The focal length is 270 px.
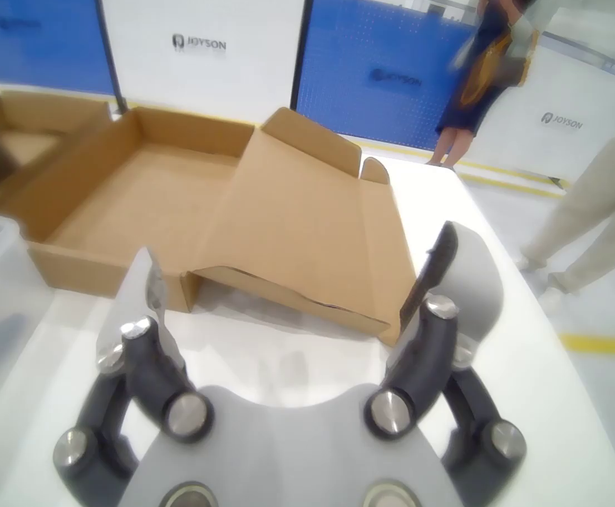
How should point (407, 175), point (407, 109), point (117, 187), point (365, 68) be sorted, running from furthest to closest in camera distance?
1. point (407, 109)
2. point (365, 68)
3. point (407, 175)
4. point (117, 187)

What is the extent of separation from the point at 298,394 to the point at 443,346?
21.6 centimetres

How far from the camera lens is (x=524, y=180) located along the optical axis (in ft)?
8.98

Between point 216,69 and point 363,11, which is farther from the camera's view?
point 216,69

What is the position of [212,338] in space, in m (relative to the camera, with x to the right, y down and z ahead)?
(-0.096, 0.086, 0.268)

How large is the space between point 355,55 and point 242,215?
7.008ft

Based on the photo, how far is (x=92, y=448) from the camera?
63 mm

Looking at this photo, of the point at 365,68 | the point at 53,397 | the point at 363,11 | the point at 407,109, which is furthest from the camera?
the point at 407,109

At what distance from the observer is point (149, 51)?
182.9 centimetres

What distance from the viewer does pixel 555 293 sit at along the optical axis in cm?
168.4

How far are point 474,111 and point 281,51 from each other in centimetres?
146.9

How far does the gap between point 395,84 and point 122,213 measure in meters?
2.28

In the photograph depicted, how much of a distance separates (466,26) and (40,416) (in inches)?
103.35

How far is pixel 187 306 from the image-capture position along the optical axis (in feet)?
0.88

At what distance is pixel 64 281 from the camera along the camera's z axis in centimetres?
25.1

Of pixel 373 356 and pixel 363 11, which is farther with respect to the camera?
pixel 363 11

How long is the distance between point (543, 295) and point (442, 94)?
1628 millimetres

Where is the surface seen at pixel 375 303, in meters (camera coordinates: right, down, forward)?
(0.079, 0.059, 0.322)

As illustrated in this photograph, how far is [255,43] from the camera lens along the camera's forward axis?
1.79m

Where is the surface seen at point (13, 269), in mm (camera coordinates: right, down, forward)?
(-239, 14, 194)

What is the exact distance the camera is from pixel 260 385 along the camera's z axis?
0.25 meters

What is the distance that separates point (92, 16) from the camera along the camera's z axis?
164.7 centimetres

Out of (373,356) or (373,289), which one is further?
(373,289)
